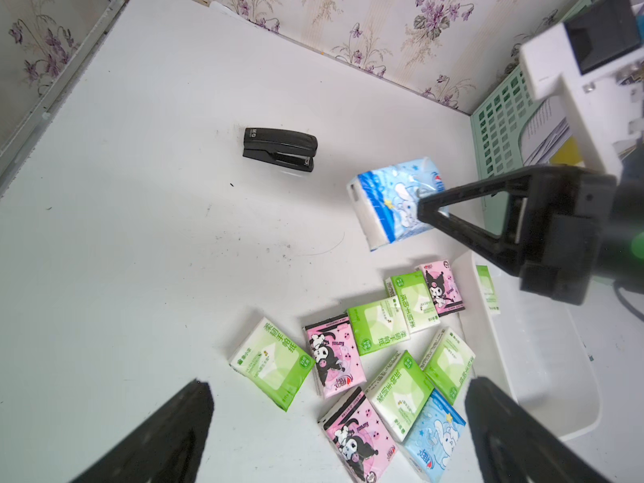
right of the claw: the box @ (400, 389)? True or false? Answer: True.
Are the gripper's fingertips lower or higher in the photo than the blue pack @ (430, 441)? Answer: Higher.
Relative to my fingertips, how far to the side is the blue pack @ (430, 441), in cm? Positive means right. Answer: +9.9
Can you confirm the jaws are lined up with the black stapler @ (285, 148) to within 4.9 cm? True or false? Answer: False.
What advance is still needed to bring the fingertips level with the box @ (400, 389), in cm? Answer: 14.1
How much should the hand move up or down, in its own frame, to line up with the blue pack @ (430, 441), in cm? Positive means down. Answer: +23.5
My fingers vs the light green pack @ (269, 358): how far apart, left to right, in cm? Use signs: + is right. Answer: -7.3
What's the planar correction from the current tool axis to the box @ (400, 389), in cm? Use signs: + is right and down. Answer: +6.9, +19.7
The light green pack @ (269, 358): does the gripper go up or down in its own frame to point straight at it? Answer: down
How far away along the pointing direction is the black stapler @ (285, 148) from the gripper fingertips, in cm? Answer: 32.9
